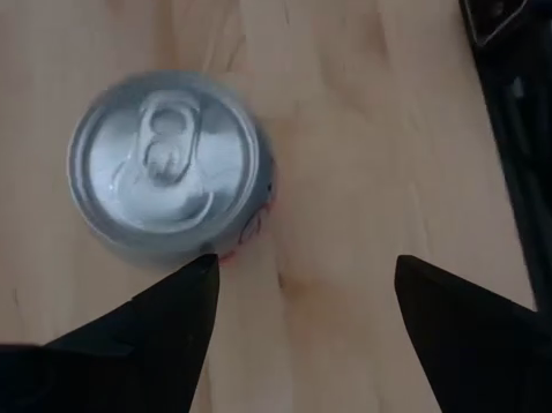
**Question:** Estimate the can at (172, 160)'s real width, not how big it looks in the image.
**Answer:** Around 0.059 metres.

